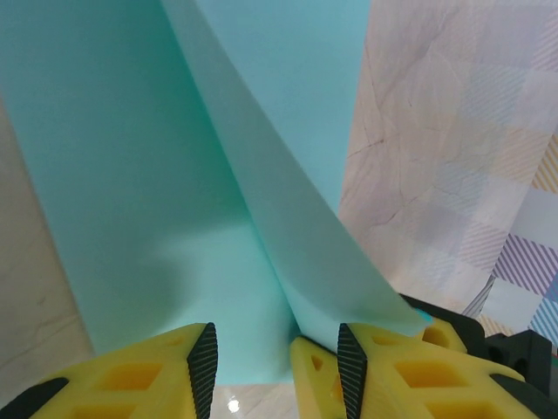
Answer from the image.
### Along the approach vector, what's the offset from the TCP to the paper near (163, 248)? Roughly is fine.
8 millimetres

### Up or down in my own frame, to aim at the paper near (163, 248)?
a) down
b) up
b

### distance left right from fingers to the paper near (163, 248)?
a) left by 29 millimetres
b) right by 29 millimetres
a

